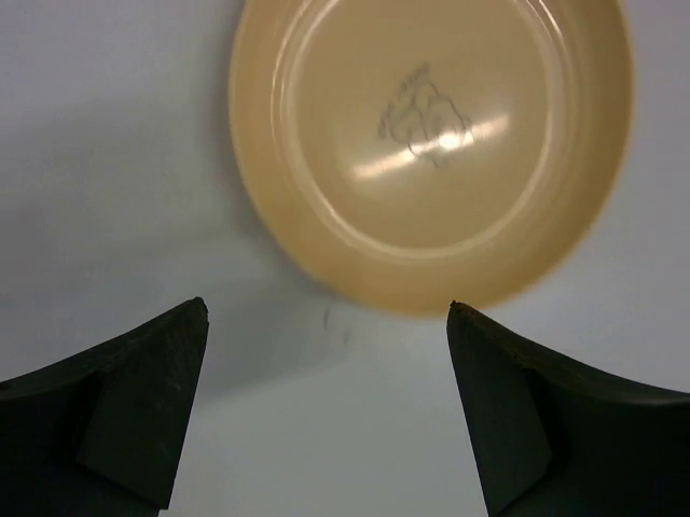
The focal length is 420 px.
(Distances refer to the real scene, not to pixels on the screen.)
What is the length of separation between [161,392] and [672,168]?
30.4 cm

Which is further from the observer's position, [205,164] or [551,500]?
[205,164]

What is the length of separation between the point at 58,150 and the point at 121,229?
44 mm

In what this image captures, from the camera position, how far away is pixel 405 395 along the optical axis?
25.4 cm

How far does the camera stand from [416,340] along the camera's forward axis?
9.76 inches

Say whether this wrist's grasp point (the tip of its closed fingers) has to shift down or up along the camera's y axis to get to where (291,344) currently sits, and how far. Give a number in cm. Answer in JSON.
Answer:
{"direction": "down", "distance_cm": 2.8}

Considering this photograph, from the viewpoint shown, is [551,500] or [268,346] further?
[268,346]

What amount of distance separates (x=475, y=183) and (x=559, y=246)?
0.062m

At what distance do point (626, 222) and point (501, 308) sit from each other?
0.096 metres

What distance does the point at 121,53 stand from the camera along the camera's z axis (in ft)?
0.616

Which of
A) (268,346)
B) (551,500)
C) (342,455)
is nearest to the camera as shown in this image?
(551,500)

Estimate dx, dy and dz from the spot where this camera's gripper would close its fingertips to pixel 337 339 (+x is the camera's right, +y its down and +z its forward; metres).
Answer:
(0.000, 0.027, 0.089)

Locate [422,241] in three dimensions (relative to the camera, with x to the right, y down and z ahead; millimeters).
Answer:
(40, -9, 231)

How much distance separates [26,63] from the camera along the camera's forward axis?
0.595 ft

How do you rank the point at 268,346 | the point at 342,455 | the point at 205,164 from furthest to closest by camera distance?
the point at 342,455 → the point at 268,346 → the point at 205,164

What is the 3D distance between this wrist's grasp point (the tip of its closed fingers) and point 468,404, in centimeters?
5.5

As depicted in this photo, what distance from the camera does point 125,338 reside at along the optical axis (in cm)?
10.4

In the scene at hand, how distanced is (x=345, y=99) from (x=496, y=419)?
161 mm

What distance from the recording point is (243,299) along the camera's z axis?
8.75 inches

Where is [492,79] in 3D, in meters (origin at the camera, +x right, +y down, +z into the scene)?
(0.075, -0.094, 0.220)

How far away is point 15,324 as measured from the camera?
0.202 m

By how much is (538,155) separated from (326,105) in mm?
122

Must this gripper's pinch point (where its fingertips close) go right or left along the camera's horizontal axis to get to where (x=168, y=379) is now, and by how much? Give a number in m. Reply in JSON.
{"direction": "left", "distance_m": 0.042}

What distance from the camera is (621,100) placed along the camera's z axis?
8.91 inches

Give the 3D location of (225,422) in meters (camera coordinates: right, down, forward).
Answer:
(-0.069, 0.091, 0.234)

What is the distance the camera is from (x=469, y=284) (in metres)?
0.239
